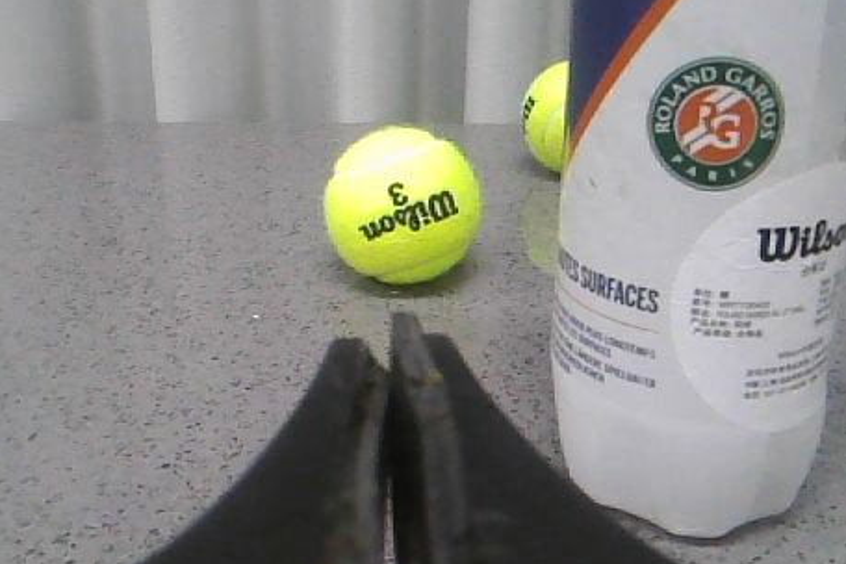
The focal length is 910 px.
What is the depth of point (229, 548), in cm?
7.0
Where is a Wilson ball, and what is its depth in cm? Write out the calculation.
Location: (542, 110)
Endpoints: (541, 161), (546, 68)
Apparent span = √((546 - 541)² + (161 - 68)²) = 93 px
Real span ≈ 5.5 cm
Depth = focal length × real span / apparent span = 910 × 5.5 / 93 = 53.8 cm
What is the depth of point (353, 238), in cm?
37.5
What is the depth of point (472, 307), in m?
0.375
